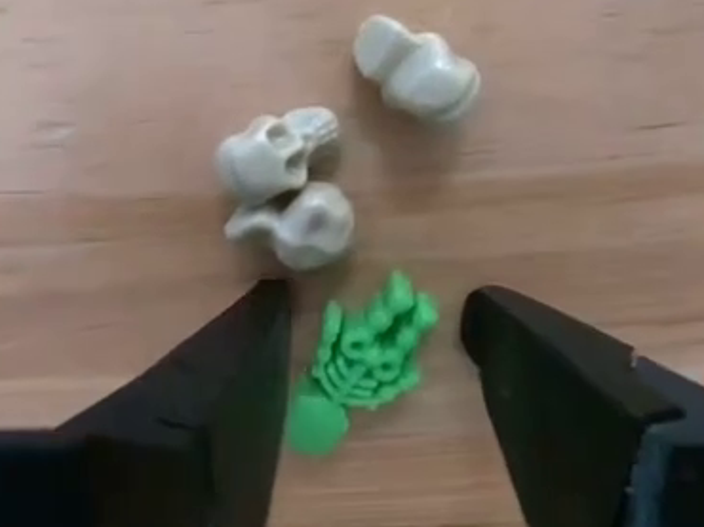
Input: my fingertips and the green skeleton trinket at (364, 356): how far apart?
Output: That's about 1.3 cm.
